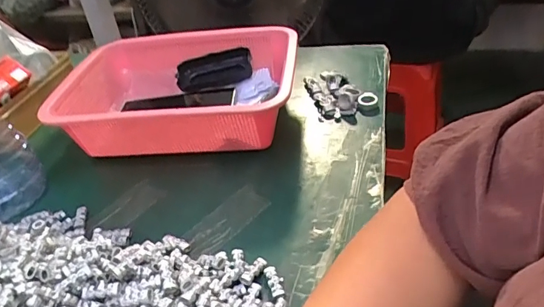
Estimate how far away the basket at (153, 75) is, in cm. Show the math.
Edges: (45, 100), (292, 87)
True span: about 33.0 cm
Span in pixels = sqrt((292 - 45)^2 + (100 - 87)^2) = 247 px
Focal length: about 440 px
Depth = focal length * true span / span in pixels = 440 * 33.0 / 247 = 58.8 cm
